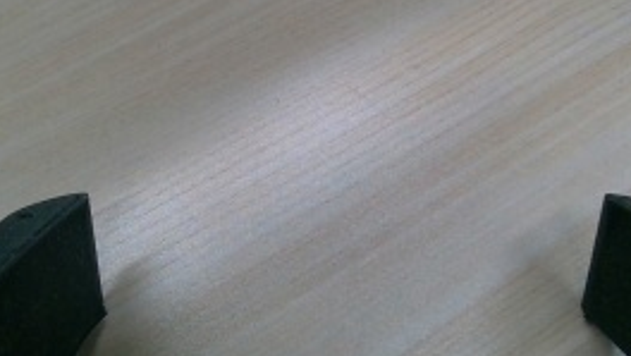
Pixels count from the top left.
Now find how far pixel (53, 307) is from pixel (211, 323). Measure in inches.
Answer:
1.3 inches
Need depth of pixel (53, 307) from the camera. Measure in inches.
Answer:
2.8 inches
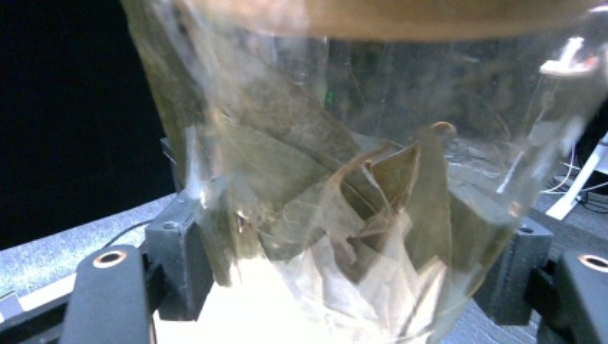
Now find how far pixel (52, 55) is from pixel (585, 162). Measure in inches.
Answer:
96.5 inches
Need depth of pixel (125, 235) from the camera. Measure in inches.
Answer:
49.7 inches
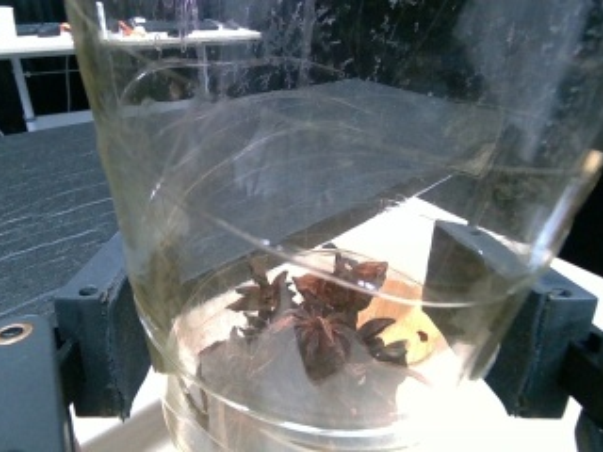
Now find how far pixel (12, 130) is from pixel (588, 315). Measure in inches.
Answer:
87.2 inches
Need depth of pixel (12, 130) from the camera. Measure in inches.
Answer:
69.0 inches
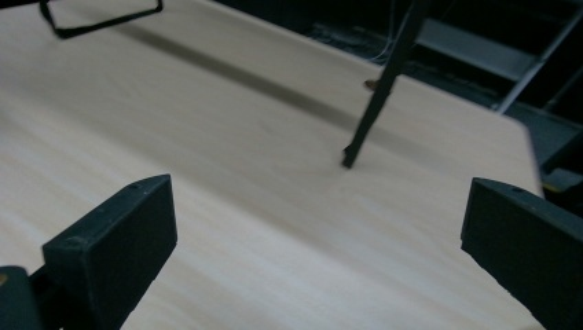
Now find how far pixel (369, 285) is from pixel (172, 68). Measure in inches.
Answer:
15.0 inches
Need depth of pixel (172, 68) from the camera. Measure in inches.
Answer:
16.8 inches
